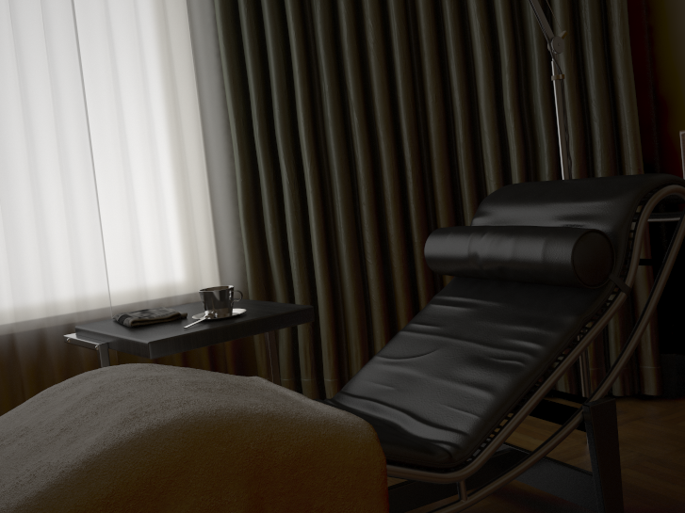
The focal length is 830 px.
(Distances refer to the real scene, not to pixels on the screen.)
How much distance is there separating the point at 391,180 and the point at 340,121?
0.95 feet

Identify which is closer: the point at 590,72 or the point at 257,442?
the point at 257,442

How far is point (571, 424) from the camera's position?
1.75 meters

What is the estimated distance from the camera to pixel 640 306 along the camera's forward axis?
111 inches

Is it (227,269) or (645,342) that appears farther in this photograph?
(227,269)

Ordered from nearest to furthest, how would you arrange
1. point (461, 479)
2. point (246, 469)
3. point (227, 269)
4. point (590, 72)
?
point (246, 469) < point (461, 479) < point (590, 72) < point (227, 269)

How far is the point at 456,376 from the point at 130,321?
938 mm

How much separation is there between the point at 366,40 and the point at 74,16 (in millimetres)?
1062

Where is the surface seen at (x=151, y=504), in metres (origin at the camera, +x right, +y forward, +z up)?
(-0.29, 1.30, -0.38)

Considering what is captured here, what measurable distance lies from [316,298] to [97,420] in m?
1.81

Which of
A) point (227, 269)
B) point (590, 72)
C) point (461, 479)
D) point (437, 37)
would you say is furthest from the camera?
point (227, 269)

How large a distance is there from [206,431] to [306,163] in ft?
6.08

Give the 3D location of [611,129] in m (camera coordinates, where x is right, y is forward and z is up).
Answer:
(0.92, 2.82, 0.43)

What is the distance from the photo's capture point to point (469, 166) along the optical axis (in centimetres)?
302

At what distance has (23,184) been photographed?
2.95 metres

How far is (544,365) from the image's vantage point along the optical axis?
67.8 inches

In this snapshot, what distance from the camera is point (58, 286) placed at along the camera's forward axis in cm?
302

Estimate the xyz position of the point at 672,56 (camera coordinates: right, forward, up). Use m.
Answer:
(1.15, 2.87, 0.70)

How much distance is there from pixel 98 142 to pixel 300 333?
104cm

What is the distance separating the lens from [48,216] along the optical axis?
299 centimetres

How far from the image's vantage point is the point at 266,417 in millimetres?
1424

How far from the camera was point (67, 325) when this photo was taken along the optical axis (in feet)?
10.0

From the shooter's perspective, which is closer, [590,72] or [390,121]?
[590,72]
